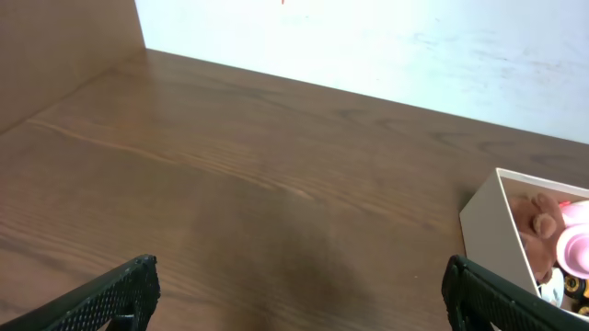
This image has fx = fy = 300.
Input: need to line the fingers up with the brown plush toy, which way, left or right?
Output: right
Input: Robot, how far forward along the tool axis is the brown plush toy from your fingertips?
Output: around 21.9 centimetres
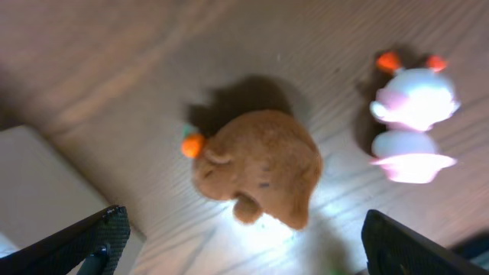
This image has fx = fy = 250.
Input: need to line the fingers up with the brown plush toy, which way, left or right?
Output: right
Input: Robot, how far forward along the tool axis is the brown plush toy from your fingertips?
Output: around 9.8 centimetres
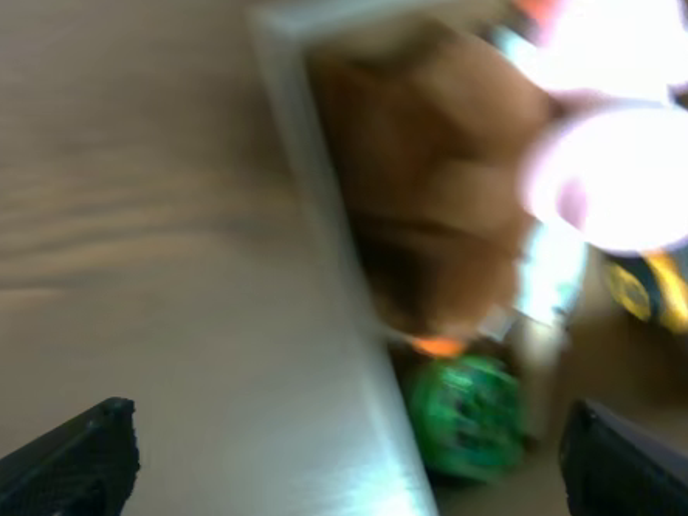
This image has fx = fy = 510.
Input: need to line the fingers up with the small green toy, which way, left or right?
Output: right
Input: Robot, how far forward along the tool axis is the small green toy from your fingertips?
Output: around 9.5 centimetres
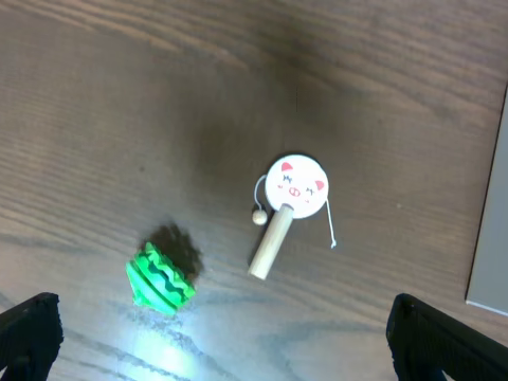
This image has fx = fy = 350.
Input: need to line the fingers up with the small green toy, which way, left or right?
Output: left
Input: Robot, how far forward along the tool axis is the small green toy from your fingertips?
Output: around 10.5 centimetres
